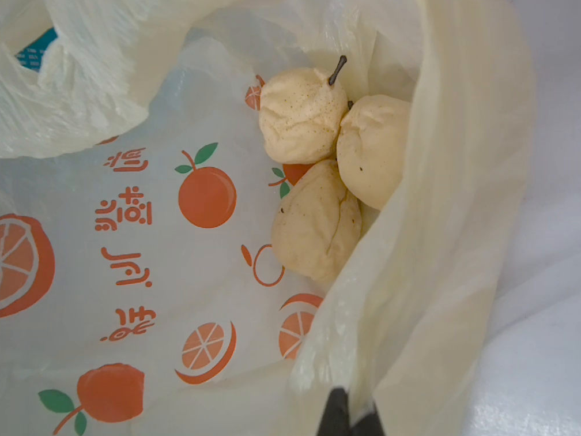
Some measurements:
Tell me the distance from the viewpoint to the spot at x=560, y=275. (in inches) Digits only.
9
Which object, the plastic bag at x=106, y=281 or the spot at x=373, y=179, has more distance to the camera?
plastic bag at x=106, y=281
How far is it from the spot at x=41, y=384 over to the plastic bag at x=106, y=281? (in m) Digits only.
0.06
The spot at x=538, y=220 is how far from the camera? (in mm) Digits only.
227
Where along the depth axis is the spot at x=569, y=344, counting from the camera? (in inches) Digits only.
9
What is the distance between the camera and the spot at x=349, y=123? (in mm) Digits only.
229
